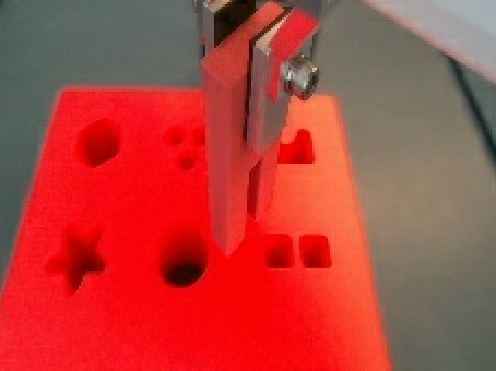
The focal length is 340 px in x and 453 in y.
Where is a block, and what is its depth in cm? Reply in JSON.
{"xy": [119, 306], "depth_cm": 20.3}
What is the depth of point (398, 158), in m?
0.33
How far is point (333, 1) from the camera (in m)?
0.10
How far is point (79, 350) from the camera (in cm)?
19.1
